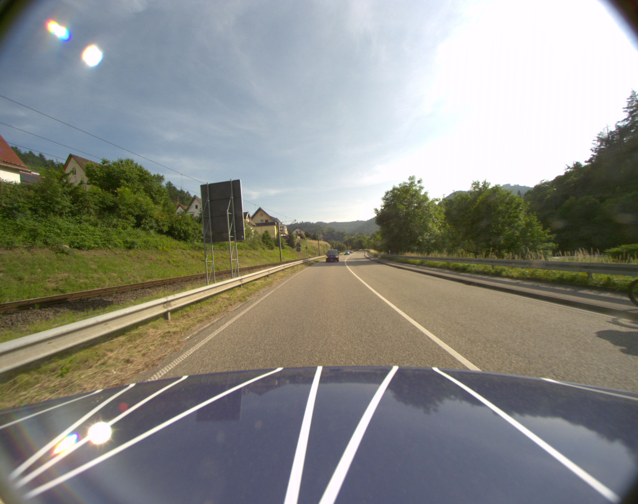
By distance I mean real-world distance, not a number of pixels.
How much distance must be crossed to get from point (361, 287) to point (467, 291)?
423 cm

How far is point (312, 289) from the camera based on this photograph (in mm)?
10224

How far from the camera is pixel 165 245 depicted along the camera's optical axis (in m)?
23.7

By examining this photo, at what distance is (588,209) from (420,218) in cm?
6869

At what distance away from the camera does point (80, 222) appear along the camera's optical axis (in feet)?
59.1

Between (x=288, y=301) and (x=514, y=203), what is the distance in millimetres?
37886

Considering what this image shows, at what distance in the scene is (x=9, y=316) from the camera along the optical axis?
7084 millimetres

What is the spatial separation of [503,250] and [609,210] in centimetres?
5459

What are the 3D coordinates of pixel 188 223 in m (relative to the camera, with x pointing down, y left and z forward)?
(-3.83, 16.18, 27.60)

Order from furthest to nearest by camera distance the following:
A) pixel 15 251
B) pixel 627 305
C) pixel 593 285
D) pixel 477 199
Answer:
pixel 477 199
pixel 15 251
pixel 593 285
pixel 627 305

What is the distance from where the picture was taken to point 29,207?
14892mm

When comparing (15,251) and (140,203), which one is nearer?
(15,251)

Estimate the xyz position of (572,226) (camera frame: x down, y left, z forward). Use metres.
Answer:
(-8.13, -72.68, 64.55)

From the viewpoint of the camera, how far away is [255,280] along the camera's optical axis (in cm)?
1003

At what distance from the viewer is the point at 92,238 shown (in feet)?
58.6

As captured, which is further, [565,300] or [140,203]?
[140,203]

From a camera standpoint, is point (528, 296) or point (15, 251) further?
point (15, 251)

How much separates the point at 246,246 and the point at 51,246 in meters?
26.2

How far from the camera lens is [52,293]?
39.3 ft

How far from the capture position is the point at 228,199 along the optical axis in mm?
10062

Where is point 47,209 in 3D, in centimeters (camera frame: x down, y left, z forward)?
(-316, 1908, 1568)

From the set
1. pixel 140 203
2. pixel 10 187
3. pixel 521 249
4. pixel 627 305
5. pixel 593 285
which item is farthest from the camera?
pixel 521 249

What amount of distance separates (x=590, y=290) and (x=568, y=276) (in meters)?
1.31
